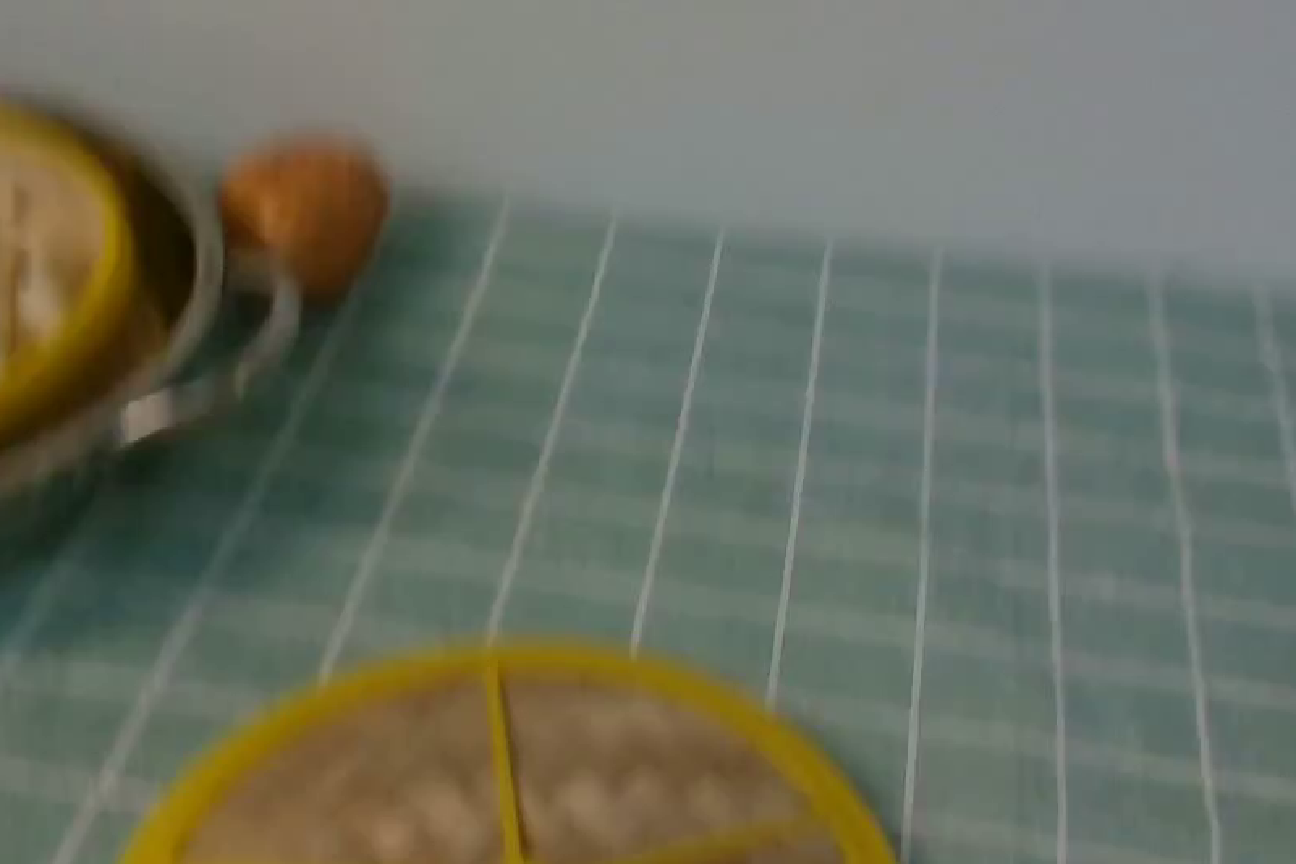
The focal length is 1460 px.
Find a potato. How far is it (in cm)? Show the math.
Location: (300, 196)
Opposite edges: (252, 154), (371, 251)
Span in pixels = √((371 − 252)² + (251 − 154)²) = 154 px
True span ≈ 5.2 cm
Distance = focal length × true span ÷ span in pixels = 1460 × 5.2 ÷ 154 = 49.3 cm
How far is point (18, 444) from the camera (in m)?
0.410
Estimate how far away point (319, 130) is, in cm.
59.0
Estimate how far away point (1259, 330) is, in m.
0.575
